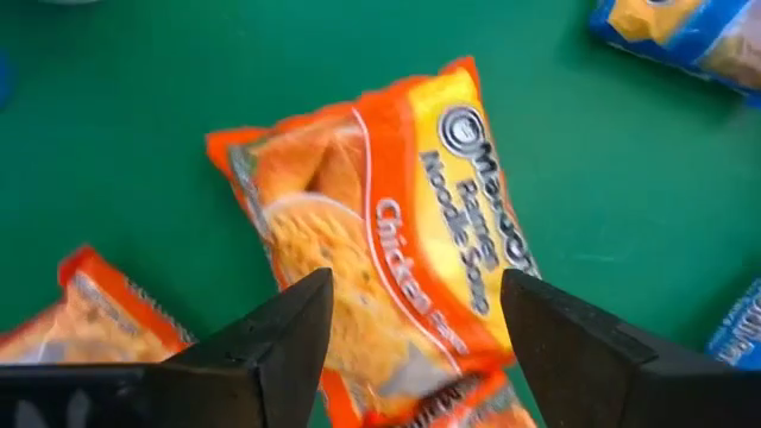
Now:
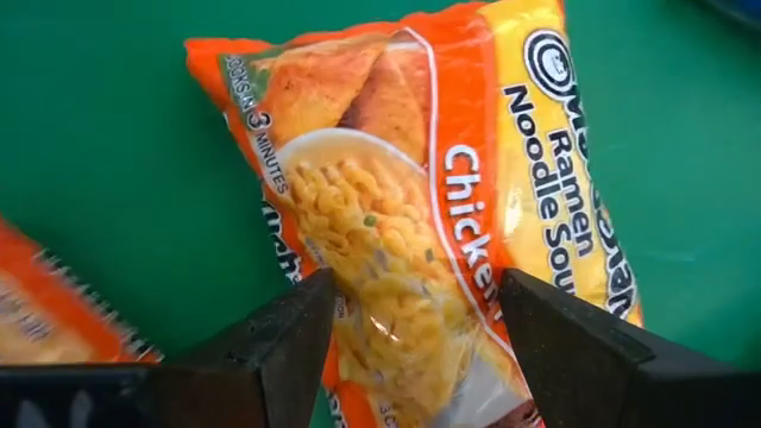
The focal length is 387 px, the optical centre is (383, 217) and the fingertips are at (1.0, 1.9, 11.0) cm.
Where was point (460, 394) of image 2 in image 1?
[402, 372]
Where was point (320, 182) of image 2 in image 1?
[292, 229]
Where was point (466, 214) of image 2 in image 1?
[393, 247]
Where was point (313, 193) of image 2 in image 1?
[287, 236]
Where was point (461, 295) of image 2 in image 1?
[393, 303]
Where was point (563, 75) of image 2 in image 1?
[471, 138]
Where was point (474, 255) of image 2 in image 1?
[400, 275]
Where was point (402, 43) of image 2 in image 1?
[347, 127]
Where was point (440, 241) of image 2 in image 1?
[375, 266]
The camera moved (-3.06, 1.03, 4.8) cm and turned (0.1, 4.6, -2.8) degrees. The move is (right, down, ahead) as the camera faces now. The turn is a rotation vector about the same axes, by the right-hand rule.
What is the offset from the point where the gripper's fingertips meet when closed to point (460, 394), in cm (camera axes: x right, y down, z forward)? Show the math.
Match in image 1: (402, 372)
Lens distortion: small
With the camera's turn undone = (402, 372) rotated by (-0.1, -4.6, 2.8) degrees = (363, 373)
Parallax in x = 363 − 460 = -97 px
Pixels from centre = 363 − 383 = -20 px
Depth = (focal length × move right − pixels from centre × move ahead) ÷ parallax = (387 × (-3.06) − (-20) × 4.8) ÷ (-97) = (-1184.22 − (-96)) ÷ (-97) = -1088.22 ÷ (-97) = 11.2 cm
Right of the camera = (x − centre x) × depth ÷ focal length = (460 − 383) × 11.2 ÷ 387 = 2.2 cm
Down from the camera = (y − centre y) × depth ÷ focal length = (394 − 217) × 11.2 ÷ 387 = 5.1 cm
Offset = (right, down, depth) − fingertips = (2.2, 5.1, 11.2) − (1.0, 1.9, 11.0) = (1.2, 3.2, 0.2) cm
Would the fingertips close on that exact spot? no
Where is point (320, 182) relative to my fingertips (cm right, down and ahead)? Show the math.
Match in image 1: (292, 229)
Lens distortion: small
With the camera's turn undone = (292, 229) rotated by (-0.1, -4.6, 2.8) degrees = (258, 225)
Parallax in x = 258 − 320 = -62 px
Pixels from centre = 258 − 383 = -125 px
Depth = (focal length × move right − pixels from centre × move ahead) ÷ parallax = (387 × (-3.06) − (-125) × 4.8) ÷ (-62) = (-1184.22 − (-600)) ÷ (-62) = -584.22 ÷ (-62) = 9.4 cm
Right of the camera = (x − centre x) × depth ÷ focal length = (320 − 383) × 9.4 ÷ 387 = -1.5 cm
Down from the camera = (y − centre y) × depth ÷ focal length = (182 − 217) × 9.4 ÷ 387 = -0.9 cm
Offset = (right, down, depth) − fingertips = (-1.5, -0.9, 9.4) − (1.0, 1.9, 11.0) = (-2.5, -2.8, -1.6) cm
Would the fingertips close on that exact spot? no
